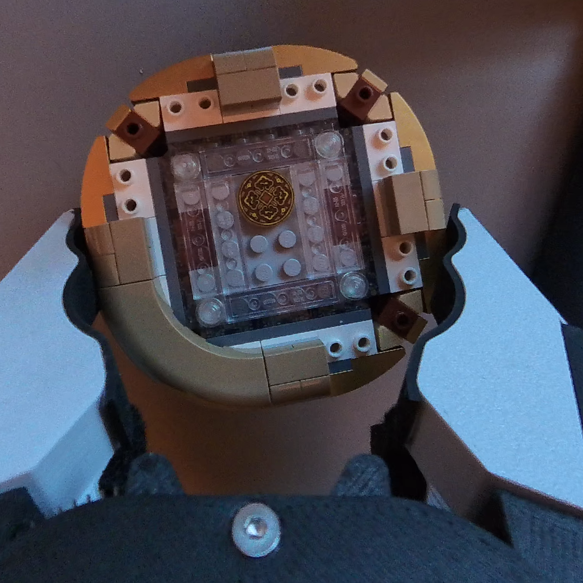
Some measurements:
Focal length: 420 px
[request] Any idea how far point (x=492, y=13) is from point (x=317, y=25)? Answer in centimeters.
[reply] 7.2 centimetres
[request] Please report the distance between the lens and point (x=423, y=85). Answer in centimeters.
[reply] 16.0 centimetres
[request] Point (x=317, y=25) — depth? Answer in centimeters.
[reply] 15.1 centimetres
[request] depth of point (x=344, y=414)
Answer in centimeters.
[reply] 17.1 centimetres
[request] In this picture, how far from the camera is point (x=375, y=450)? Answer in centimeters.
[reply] 17.3 centimetres
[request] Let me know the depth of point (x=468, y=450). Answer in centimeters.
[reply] 6.7 centimetres
